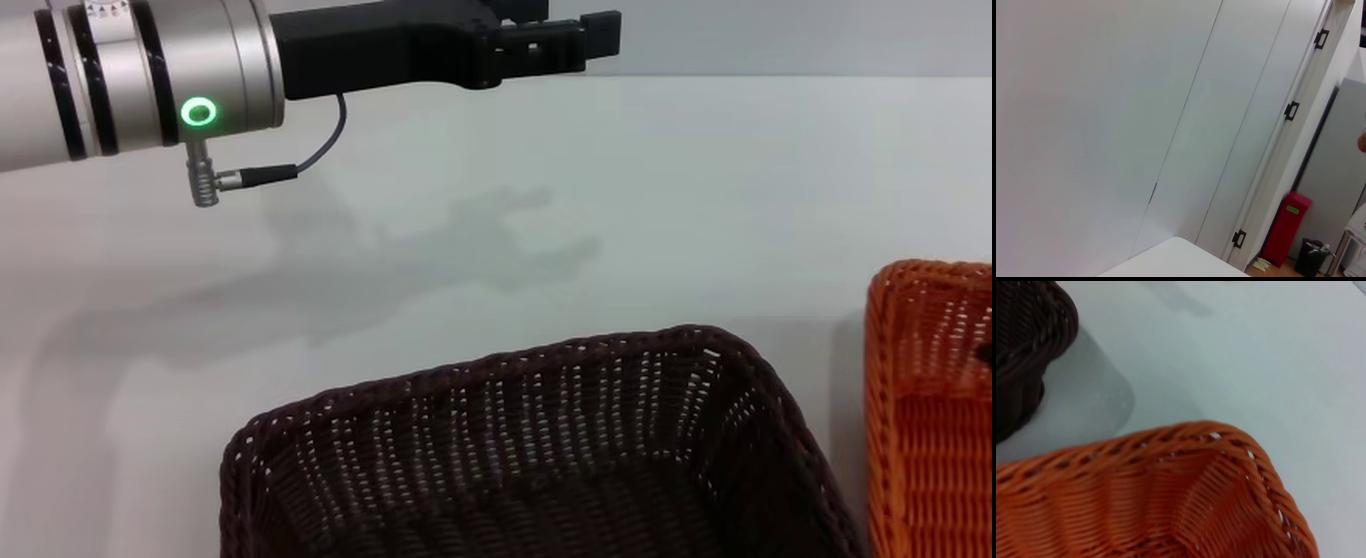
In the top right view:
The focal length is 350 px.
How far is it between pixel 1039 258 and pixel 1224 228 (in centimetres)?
100.8

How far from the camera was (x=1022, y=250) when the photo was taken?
0.42 meters

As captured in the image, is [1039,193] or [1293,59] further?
[1293,59]

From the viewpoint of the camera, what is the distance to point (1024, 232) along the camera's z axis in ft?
1.35

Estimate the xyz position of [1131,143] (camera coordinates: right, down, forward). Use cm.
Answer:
(-7.0, 0.5, 54.2)

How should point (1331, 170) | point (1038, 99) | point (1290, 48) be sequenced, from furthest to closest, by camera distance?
point (1331, 170)
point (1290, 48)
point (1038, 99)

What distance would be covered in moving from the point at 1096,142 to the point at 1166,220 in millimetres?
381

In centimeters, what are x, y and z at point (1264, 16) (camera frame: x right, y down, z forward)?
(21.1, -30.0, 85.8)

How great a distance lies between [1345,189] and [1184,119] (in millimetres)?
2788

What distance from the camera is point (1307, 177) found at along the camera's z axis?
316.6 cm

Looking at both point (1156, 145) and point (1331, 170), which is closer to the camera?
point (1156, 145)

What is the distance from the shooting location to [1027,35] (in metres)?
0.32

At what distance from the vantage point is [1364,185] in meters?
2.98

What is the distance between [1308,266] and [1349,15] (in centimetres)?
196.4

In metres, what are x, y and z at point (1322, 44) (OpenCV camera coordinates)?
(0.991, -0.650, 2.419)

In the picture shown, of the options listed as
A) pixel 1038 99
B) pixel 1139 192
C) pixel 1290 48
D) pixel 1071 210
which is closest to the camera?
pixel 1038 99

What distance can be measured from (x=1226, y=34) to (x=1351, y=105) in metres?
2.75

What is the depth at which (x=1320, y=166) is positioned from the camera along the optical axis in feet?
10.25

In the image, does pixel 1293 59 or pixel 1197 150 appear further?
pixel 1293 59

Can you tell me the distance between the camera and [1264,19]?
865 mm

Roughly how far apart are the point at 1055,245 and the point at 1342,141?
303.3 centimetres

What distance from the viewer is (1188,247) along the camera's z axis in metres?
0.84

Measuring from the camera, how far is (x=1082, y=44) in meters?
0.38
